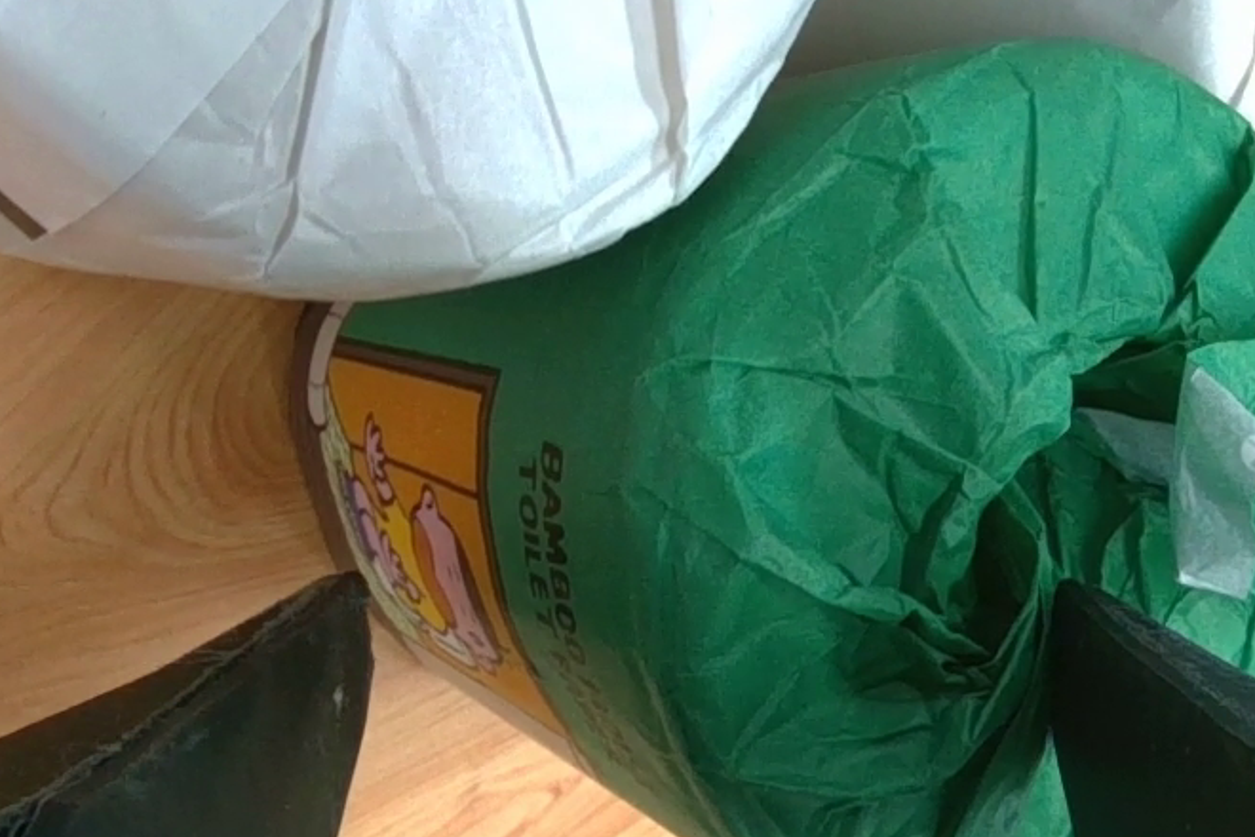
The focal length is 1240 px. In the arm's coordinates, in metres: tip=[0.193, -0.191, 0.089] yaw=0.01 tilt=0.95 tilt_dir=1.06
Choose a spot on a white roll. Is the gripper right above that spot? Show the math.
White roll: pixel (284, 25)
Spot straight below the gripper: (705, 615)
Gap right in the picture ≈ -0.057 m
Gap up in the picture ≈ 0.056 m
Picture right, in the arm's axes = (cos(yaw), sin(yaw)) = (cos(0.01), sin(0.01)) = (1.000, 0.010)
Picture up, in the arm's axes = (-sin(yaw), cos(yaw)) = (-0.010, 1.000)
Move = gap right * picture right + gap up * picture up = -0.057 * (1.000, 0.010) + 0.056 * (-0.010, 1.000) = (-0.058, 0.055) m
New position = tip + move = (0.193, -0.191) + (-0.058, 0.055) = (0.135, -0.136) m
Distance to move = sqrt((-0.058)^2 + 0.055^2) = 0.080 m
Lined up (within 0.02 m)? 0.080 >= 0.02, so no
